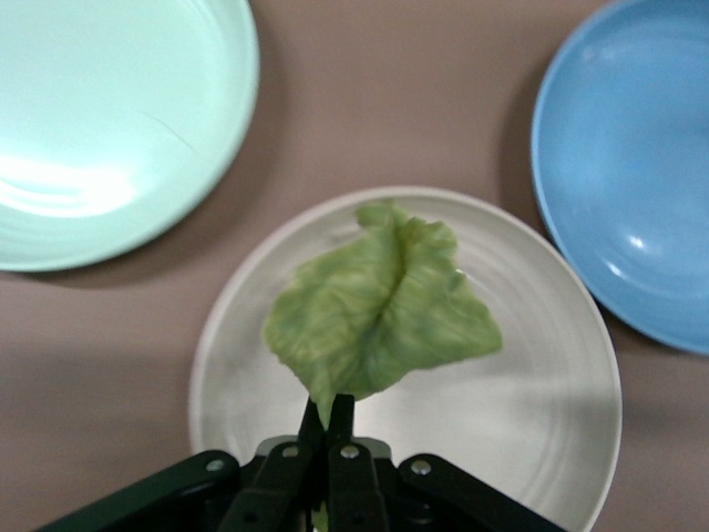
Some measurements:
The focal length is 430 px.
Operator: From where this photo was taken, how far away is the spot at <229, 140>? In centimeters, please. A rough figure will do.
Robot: about 20 cm
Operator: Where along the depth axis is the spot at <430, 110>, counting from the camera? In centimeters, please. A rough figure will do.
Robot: about 24 cm
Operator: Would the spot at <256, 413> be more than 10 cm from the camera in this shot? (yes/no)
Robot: yes
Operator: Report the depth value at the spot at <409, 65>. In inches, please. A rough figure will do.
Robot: about 9 in
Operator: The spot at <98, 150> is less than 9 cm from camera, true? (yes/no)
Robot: no
